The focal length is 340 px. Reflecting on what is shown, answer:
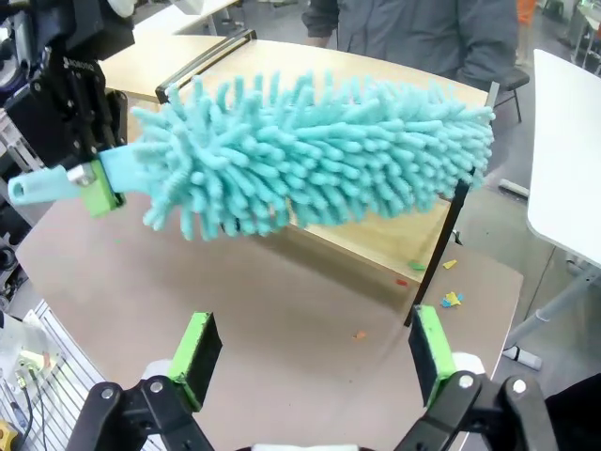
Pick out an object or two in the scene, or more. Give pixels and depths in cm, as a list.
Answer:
- duster [319,155]: 19.2 cm

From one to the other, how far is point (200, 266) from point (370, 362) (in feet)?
1.257

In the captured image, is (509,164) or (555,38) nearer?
(509,164)

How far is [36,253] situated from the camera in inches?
29.62

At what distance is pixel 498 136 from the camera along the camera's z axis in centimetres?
202.7

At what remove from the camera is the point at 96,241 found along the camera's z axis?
74.9cm

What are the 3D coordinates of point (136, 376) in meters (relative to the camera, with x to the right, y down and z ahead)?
(-0.311, 0.274, 0.550)

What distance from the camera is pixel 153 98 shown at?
0.458 m

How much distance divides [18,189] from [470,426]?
32.3cm

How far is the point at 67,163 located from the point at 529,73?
3472 mm

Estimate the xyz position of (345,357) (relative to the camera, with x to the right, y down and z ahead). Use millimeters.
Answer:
(74, 212, 541)

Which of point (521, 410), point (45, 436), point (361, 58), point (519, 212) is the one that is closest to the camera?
point (521, 410)

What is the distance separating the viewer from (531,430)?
0.202 ft

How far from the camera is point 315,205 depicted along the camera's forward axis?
8.23 inches

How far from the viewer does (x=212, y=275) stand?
0.660 m

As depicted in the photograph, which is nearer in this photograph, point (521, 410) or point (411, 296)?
point (521, 410)

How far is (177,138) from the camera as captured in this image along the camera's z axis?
0.634 feet

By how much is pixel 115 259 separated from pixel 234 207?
64.6 centimetres
